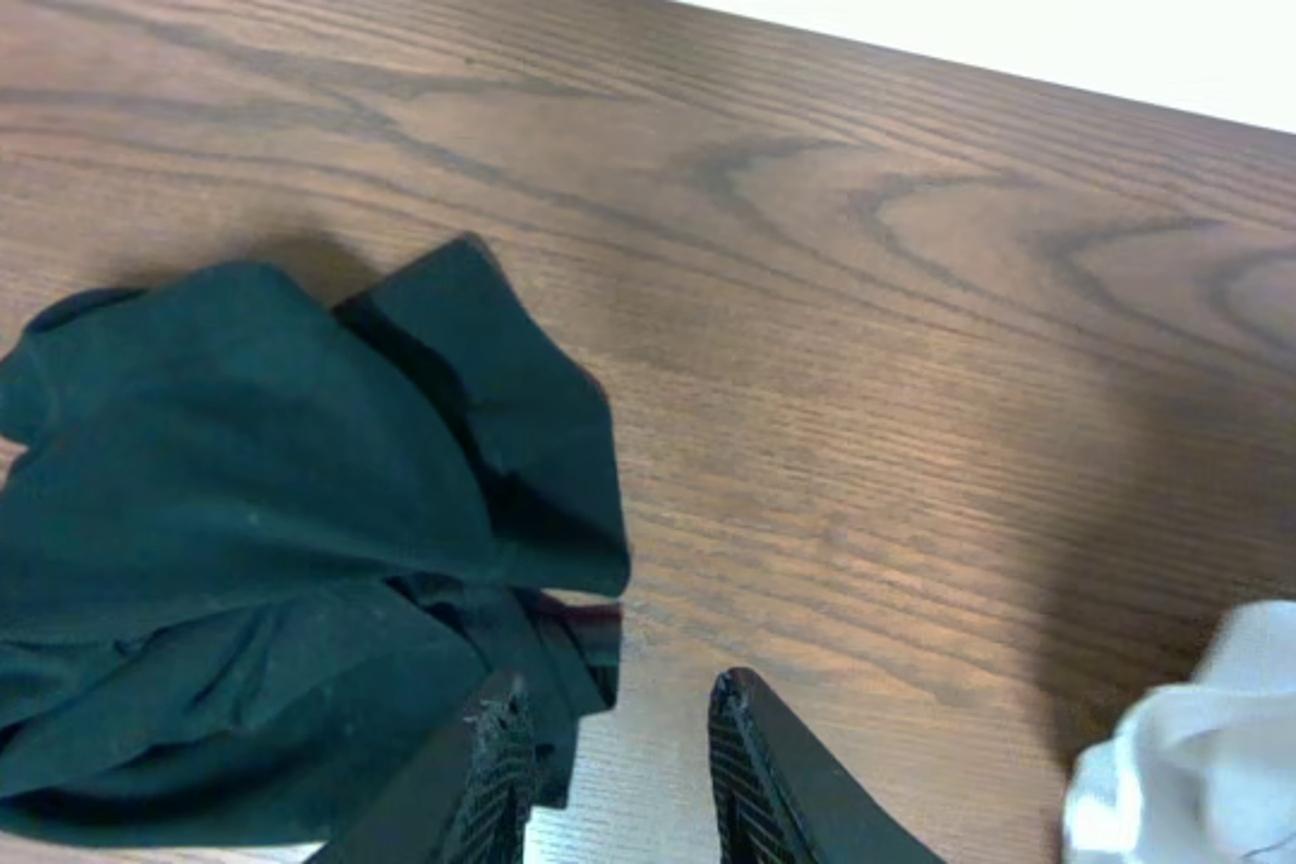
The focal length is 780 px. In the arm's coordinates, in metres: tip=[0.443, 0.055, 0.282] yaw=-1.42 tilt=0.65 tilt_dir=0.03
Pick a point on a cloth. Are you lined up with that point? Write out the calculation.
Cloth: at (229, 596)
Going straight down, the gripper lands at: (566, 612)
Error right in the image: about -0.136 m
Error up in the image: about 0.008 m
Image right, in the arm's axes = (cos(yaw), sin(yaw)) = (cos(-1.42), sin(-1.42)) = (0.150, -0.989)
Image up, in the arm's axes = (-sin(yaw), cos(yaw)) = (0.989, 0.150)
Move = error right * image right + error up * image up = -0.136 * (0.150, -0.989) + 0.008 * (0.989, 0.150) = (-0.012, 0.136) m
Target = tip + move = (0.443, 0.055) + (-0.012, 0.136) = (0.431, 0.191) m
Distance to move = sqrt((-0.012)^2 + 0.136^2) = 0.137 m
Lined up (within 0.02 m)? 0.137 >= 0.02, so no
